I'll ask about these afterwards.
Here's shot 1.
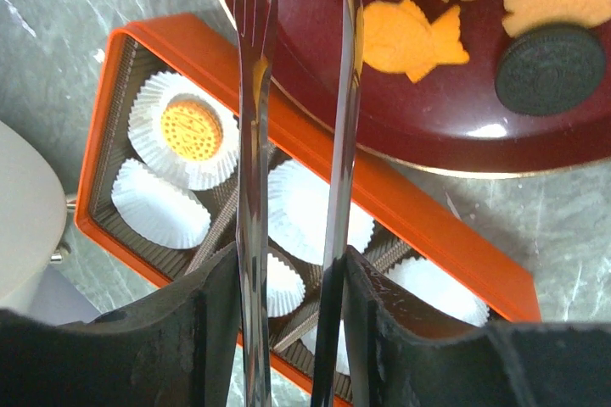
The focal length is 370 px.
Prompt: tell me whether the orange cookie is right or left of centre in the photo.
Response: Left

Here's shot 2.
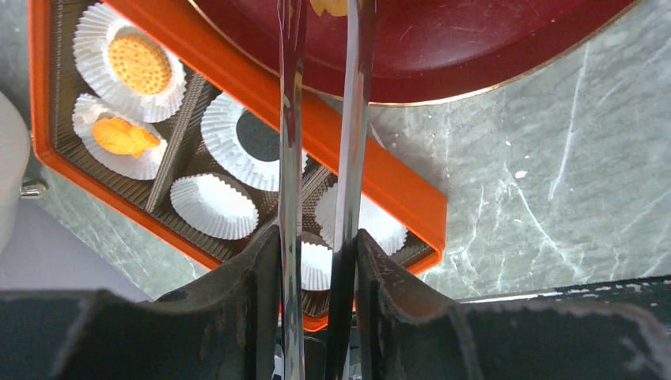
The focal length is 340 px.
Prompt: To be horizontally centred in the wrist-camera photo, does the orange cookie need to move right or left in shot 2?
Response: Right

